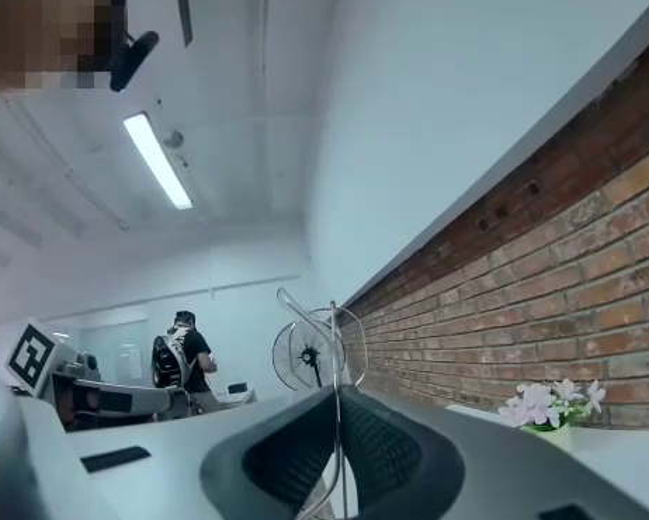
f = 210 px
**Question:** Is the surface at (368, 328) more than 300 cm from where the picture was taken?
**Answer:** no

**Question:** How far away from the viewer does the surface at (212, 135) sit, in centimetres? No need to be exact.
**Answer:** 188 cm

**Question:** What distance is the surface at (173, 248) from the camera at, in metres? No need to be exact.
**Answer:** 2.88 m

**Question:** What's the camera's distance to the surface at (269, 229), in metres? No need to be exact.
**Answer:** 3.11 m

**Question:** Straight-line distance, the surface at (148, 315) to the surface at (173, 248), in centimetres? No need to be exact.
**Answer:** 104 cm

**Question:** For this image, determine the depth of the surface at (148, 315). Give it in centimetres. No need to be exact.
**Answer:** 251 cm

